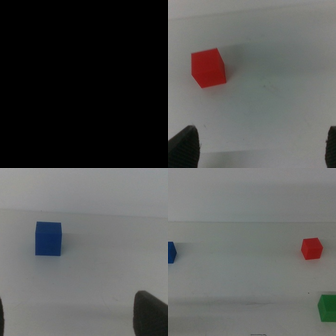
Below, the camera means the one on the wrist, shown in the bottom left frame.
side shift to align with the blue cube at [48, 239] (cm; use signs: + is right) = -3.2
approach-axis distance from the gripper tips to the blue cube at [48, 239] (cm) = 29.7
